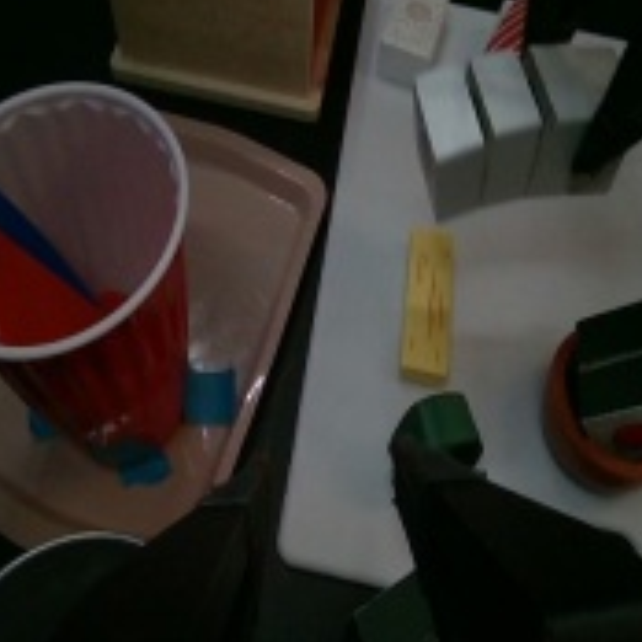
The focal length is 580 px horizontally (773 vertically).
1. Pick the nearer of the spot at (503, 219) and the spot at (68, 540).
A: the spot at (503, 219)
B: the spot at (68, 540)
B
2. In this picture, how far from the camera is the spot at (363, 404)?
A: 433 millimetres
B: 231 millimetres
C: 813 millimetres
B
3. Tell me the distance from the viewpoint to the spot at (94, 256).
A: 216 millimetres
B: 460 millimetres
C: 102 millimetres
A
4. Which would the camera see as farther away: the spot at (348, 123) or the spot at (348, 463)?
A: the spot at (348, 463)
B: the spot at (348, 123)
B
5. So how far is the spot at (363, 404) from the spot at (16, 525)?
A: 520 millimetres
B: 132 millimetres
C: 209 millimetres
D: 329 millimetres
B
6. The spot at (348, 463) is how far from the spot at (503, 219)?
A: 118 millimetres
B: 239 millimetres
A
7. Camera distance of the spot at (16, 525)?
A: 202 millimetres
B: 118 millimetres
A
